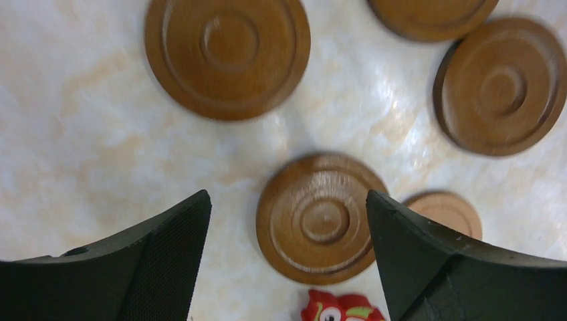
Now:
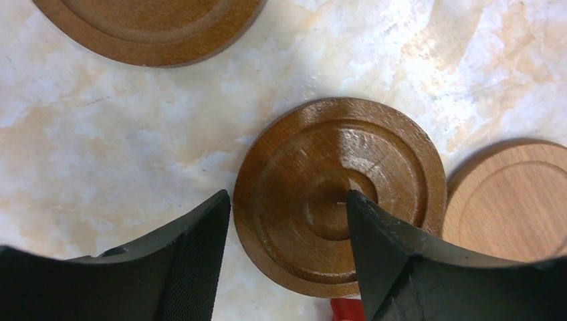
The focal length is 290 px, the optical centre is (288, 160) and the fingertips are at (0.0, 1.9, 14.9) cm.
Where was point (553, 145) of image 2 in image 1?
[455, 197]
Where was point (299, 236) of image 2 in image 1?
[296, 241]
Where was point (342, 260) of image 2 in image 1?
[323, 259]
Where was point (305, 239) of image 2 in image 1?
[300, 243]
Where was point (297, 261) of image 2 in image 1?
[293, 258]
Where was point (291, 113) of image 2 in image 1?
[300, 159]
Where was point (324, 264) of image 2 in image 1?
[311, 261]
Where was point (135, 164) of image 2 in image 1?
[190, 180]
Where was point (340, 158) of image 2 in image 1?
[329, 190]
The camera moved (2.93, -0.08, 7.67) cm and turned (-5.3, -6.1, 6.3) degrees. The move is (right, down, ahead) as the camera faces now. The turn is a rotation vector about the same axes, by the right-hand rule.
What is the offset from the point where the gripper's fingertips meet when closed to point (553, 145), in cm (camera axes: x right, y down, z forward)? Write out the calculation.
Match in image 1: (455, 197)
Lens distortion: small
With the camera's turn undone = (455, 197) rotated by (5.3, 6.1, -6.3) degrees = (500, 150)
Shift in x = 500 - 553 = -53 px
Pixels from centre = 500 - 288 = 212 px
Depth = (focal length · move right - pixels from centre · move ahead) / shift = (290 · 2.93 - 212 · 7.67) / (-53) = (849.7 - 1626.04) / (-53) = -776.34 / (-53) = 14.6 cm
Right of the camera ≈ 13.5 cm
Down from the camera ≈ -0.8 cm
From the fingertips = (right, down, depth) - fingertips = (13.5, -0.8, 14.6) - (0.0, 1.9, 14.9) = (13.5, -2.7, -0.3) cm
Would closing now pinch that exact spot? no
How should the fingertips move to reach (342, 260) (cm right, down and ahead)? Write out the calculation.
Match in image 1: (323, 259)
Lens distortion: small
With the camera's turn undone = (323, 259) rotated by (5.3, 6.1, -6.3) degrees = (363, 226)
Shift in y = 226 - 260 = -34 px
Pixels from centre = 226 - 160 = 66 px
Depth = (focal length · move down - pixels from centre · move ahead) / shift = (290 · (-0.08) - 66 · 7.67) / (-34) = (-23.2 - 506.22) / (-34) = -529.42 / (-34) = 15.6 cm
Right of the camera = (x - centre x) · depth / focal length = (342 - 288) · 15.6 / 290 = 2.9 cm
Down from the camera = (y - centre y) · depth / focal length = (260 - 160) · 15.6 / 290 = 5.4 cm
From the fingertips = (right, down, depth) - fingertips = (2.9, 5.4, 15.6) - (0.0, 1.9, 14.9) = (2.9, 3.5, 0.7) cm
Would closing now pinch that exact spot? no
